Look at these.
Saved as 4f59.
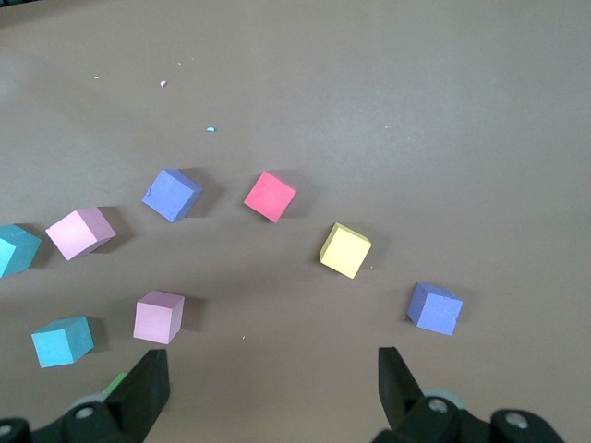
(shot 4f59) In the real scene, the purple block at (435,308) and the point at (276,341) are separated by twenty-eight centimetres, point to point.
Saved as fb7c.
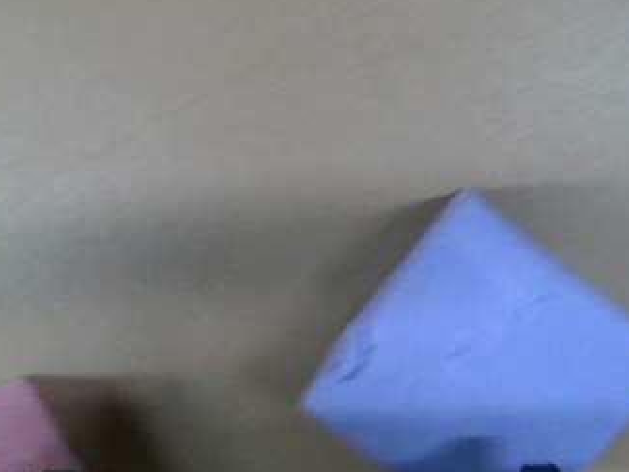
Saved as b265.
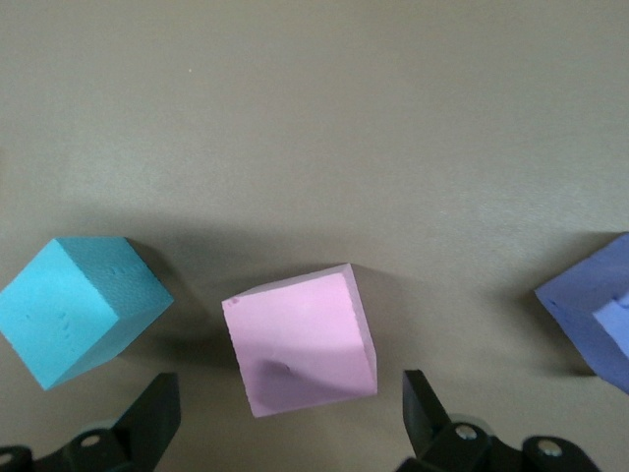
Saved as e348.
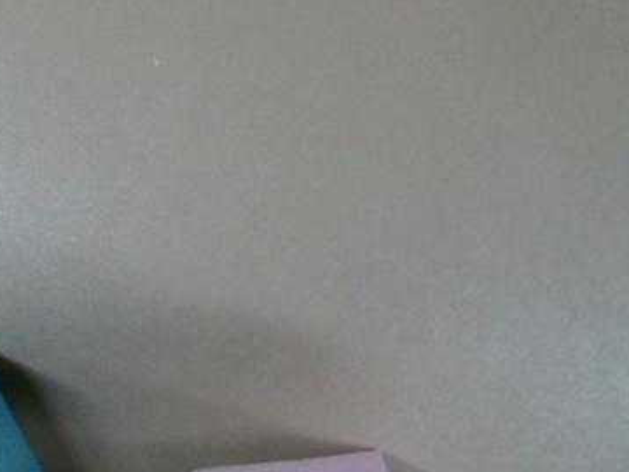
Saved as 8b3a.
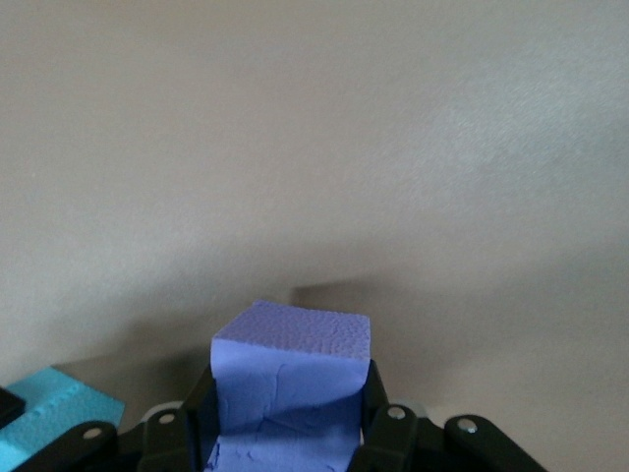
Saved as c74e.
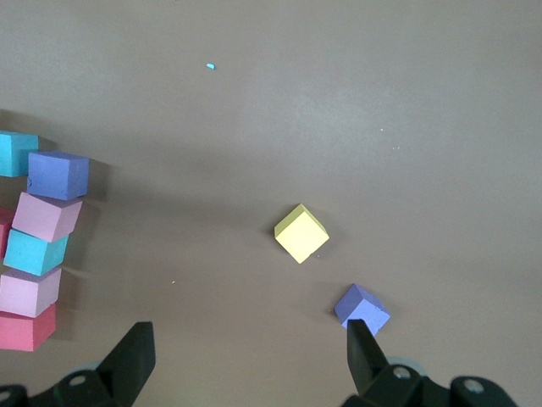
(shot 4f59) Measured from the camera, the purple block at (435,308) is fifty-six centimetres away.
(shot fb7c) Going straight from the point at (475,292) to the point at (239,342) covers ten centimetres.
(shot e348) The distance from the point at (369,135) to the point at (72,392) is fourteen centimetres.
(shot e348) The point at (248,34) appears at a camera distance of twenty-five centimetres.
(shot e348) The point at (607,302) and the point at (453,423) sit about six centimetres from each other.
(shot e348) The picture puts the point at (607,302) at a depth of twenty-three centimetres.
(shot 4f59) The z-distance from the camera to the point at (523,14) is fifty-five centimetres.
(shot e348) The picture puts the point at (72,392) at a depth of twenty-three centimetres.
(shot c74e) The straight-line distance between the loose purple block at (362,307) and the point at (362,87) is thirty-five centimetres.
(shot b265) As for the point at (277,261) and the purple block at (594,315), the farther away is the point at (277,261).
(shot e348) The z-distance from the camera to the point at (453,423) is twenty-two centimetres.
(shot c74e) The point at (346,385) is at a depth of sixty-three centimetres.
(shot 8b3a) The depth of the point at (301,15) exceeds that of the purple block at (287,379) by eight centimetres.
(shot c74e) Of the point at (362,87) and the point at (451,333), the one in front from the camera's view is the point at (362,87).
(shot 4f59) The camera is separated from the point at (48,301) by sixty-four centimetres.
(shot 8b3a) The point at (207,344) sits twenty-three centimetres from the camera.
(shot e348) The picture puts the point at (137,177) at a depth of twenty-five centimetres.
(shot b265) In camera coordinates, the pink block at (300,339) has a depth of eighteen centimetres.
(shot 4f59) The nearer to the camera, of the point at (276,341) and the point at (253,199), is the point at (253,199).
